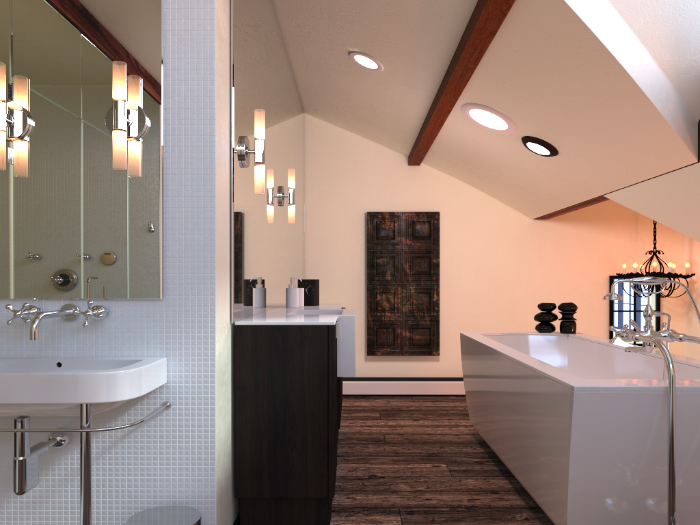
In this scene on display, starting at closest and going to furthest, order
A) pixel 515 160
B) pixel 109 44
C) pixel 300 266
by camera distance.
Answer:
pixel 109 44
pixel 515 160
pixel 300 266

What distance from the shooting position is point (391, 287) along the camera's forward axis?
5359mm

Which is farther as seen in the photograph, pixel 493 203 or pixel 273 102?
pixel 493 203

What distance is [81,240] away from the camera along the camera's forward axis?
194 cm

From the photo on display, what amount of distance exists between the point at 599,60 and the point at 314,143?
10.8 feet

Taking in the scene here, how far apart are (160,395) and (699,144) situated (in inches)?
103

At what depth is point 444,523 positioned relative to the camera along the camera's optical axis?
2.51 m

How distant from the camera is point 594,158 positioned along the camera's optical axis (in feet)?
11.3

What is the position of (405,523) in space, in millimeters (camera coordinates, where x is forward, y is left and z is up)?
(2515, -231, -985)

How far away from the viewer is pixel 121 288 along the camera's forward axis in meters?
1.94

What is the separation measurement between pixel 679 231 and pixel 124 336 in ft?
9.79

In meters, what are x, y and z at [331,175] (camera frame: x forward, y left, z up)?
(5.43, 0.16, 1.00)

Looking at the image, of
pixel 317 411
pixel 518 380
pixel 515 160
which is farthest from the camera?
pixel 515 160

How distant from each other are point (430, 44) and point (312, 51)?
1.07 m

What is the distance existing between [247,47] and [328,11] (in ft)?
2.78

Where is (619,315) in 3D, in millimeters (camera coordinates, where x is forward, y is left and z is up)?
(5412, -2410, -257)

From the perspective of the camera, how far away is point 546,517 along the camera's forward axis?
8.47ft

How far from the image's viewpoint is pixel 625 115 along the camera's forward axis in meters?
2.79

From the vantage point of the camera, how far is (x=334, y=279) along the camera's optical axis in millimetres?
5424

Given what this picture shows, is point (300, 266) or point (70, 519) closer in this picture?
point (70, 519)

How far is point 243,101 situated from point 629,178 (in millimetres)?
2260

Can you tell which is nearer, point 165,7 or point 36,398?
point 36,398

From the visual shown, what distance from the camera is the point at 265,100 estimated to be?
9.90 feet
